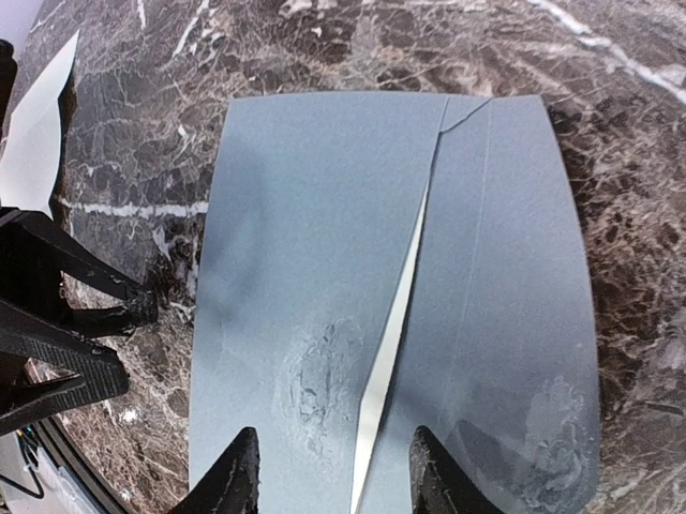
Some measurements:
Q: depth of pixel x=42, y=368 relative to pixel x=569, y=49, how much more
No need to be exact.
A: around 15 centimeters
Q: depth from camera for pixel x=600, y=466
No need to be exact.
A: around 9 centimeters
Q: What distance separates pixel x=281, y=357 from the camera? No need to be exact.
A: around 14 centimeters
Q: How far is pixel x=72, y=184 from where the picture was taken? No need to be exact.
A: around 21 centimeters
Q: please estimate depth for pixel x=300, y=401
No need to be exact.
A: around 13 centimeters
